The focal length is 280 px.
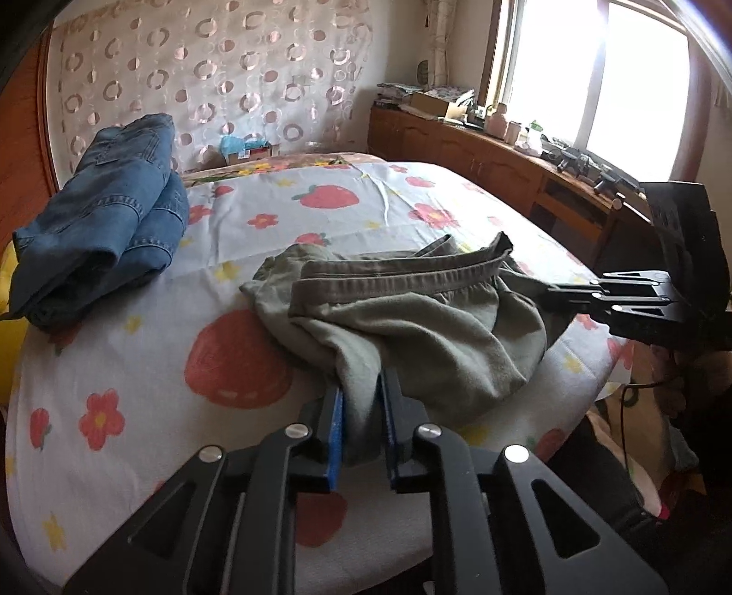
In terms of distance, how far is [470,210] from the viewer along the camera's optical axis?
371mm

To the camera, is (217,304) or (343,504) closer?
(343,504)

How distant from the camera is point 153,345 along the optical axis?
6.11 inches

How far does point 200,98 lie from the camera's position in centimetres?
125.7

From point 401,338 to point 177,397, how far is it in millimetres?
135

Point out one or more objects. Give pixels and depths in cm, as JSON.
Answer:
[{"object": "green pants", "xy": [412, 315], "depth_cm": 14.1}]

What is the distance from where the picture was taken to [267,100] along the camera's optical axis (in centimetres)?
152.4

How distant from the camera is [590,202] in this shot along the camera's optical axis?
943 millimetres

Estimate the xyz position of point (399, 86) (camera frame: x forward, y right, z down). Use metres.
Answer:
(1.660, 0.252, -1.565)

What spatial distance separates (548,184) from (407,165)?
3.304 feet

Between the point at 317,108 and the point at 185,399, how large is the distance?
213.2 cm

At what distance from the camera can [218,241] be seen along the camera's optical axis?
0.249 metres

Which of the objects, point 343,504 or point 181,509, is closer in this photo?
point 181,509

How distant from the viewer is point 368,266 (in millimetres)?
172

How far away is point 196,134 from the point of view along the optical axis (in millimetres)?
1415

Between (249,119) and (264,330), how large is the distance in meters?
2.000

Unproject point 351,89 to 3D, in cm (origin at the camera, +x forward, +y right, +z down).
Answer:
(170.2, -10.9, -155.9)

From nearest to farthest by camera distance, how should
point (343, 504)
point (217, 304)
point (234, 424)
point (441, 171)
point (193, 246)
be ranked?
point (343, 504) → point (234, 424) → point (217, 304) → point (193, 246) → point (441, 171)
